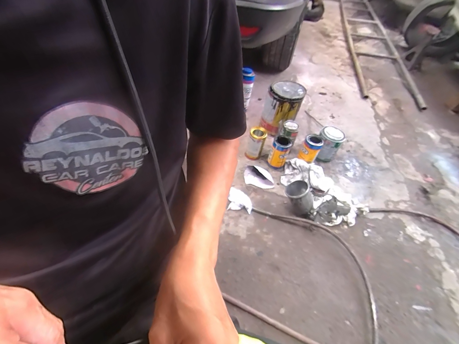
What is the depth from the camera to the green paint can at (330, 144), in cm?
100.1
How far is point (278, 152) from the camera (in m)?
0.903
